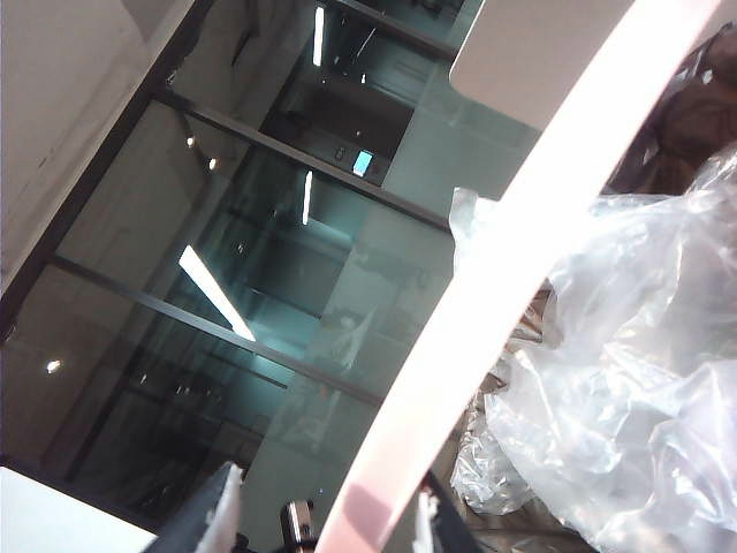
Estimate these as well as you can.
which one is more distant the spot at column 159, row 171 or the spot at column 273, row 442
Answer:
spot at column 159, row 171
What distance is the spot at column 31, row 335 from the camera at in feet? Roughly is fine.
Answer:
9
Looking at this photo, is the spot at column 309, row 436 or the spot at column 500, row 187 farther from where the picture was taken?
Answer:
spot at column 500, row 187
